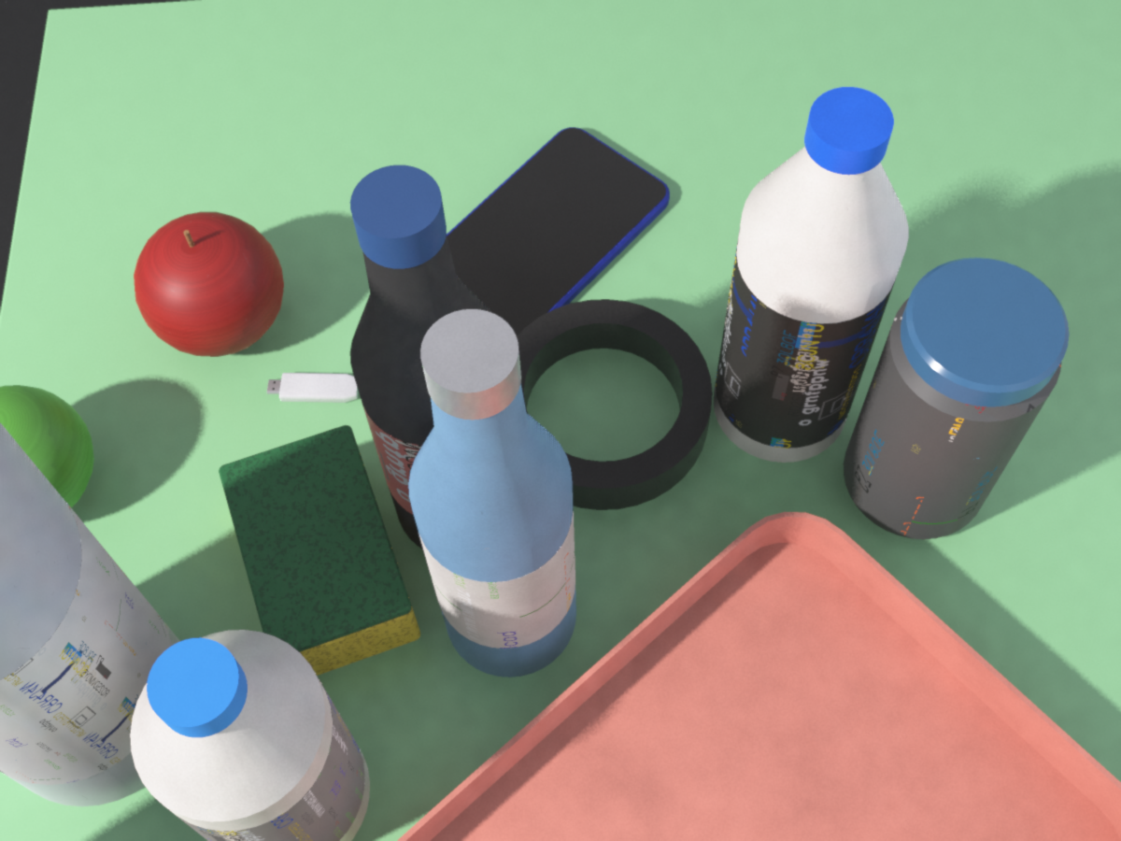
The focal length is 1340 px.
> quick check: the bottle at 811,283 or the phone at 554,226 closer to cam?
the bottle
> depth from camera for the plug at 314,388
~26.1 in
> From the viewpoint of this shot, is pixel 570,616 under 10 in away? Write 1 for yes and 0 for no.
0
